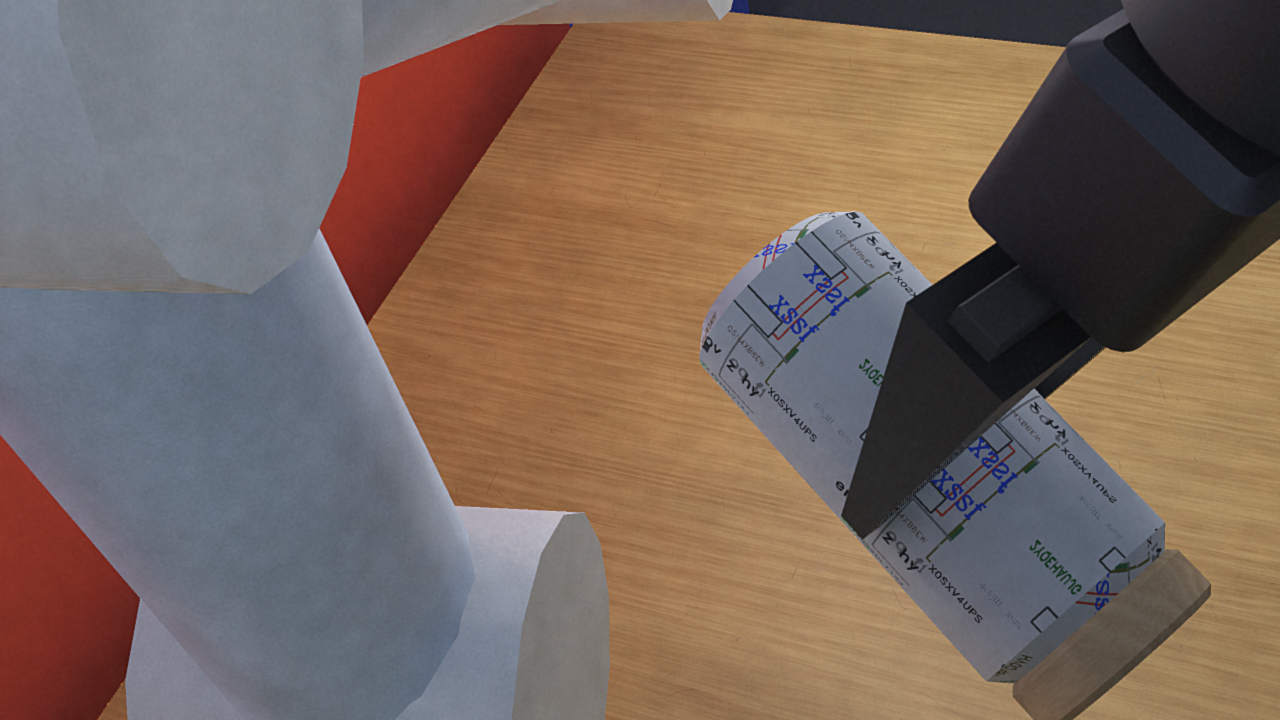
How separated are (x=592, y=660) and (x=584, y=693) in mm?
12

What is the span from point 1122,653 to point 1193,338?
1.387ft

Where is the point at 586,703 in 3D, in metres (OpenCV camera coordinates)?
(-0.017, 0.109, 0.502)

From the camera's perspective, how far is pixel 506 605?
43.8 centimetres

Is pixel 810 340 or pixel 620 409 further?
pixel 620 409

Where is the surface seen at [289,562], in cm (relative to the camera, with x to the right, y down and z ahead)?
(-8.1, 4.7, 36.8)

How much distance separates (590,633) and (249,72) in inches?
10.84

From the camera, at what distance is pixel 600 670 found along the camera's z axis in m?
0.519

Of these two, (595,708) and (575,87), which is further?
(575,87)

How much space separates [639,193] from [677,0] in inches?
12.92

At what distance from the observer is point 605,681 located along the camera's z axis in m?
0.525

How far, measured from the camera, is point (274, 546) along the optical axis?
36.1cm

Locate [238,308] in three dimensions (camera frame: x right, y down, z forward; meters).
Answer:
(-0.080, -0.010, 0.314)

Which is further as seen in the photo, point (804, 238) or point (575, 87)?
point (575, 87)

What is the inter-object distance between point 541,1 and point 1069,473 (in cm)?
23.1

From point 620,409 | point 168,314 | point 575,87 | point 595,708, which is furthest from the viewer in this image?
point 575,87

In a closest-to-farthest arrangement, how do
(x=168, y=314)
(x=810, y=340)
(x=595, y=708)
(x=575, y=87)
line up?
(x=168, y=314) < (x=810, y=340) < (x=595, y=708) < (x=575, y=87)

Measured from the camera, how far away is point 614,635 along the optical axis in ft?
2.269

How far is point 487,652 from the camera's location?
0.433 metres

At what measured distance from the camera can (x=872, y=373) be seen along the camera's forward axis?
39.6 centimetres

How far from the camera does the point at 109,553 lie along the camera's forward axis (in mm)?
367

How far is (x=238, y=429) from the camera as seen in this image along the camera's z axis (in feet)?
1.083

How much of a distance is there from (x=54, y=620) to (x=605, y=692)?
0.308 meters
